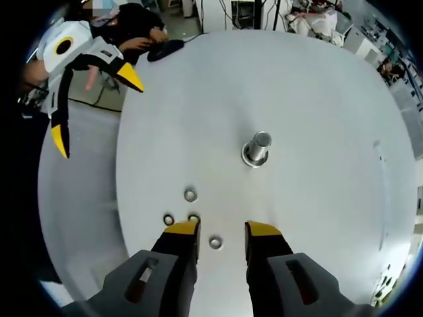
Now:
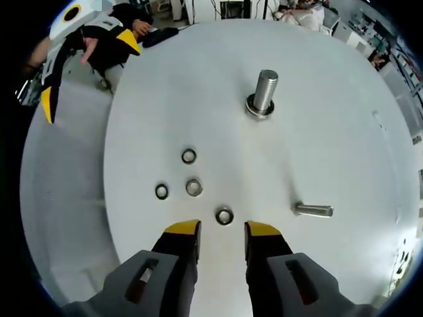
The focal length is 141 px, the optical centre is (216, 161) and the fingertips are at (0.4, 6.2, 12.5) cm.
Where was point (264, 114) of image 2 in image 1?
[257, 164]
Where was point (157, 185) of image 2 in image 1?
[165, 215]
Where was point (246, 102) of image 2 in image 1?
[242, 152]
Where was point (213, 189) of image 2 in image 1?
[209, 221]
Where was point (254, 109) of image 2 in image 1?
[249, 160]
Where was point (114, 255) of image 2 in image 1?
[125, 254]
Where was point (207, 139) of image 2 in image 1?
[205, 181]
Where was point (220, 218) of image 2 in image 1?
[212, 244]
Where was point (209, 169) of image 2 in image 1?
[206, 207]
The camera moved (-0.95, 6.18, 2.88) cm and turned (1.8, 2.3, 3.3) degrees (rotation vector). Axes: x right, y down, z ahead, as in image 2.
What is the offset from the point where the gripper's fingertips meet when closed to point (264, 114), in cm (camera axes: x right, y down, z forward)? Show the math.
Same point in image 1: (257, 164)
Lens distortion: too large to triangulate
Estimated depth: about 15.1 cm
Right of the camera: about 5.5 cm
Down from the camera: about -5.5 cm
From the fingertips = (right, down, depth) - fingertips = (5.5, -5.5, 15.1) - (0.4, 6.2, 12.5) = (5.1, -11.7, 2.6) cm
Would closing now pinch that exact spot? no
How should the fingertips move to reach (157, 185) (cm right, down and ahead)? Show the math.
Same point in image 1: (165, 215)
Lens distortion: too large to triangulate
Estimated depth: about 15.4 cm
Right of the camera: about -7.0 cm
Down from the camera: about 2.9 cm
From the fingertips = (right, down, depth) - fingertips = (-7.0, 2.9, 15.4) - (0.4, 6.2, 12.5) = (-7.4, -3.3, 2.9) cm
Would closing now pinch that exact spot? no
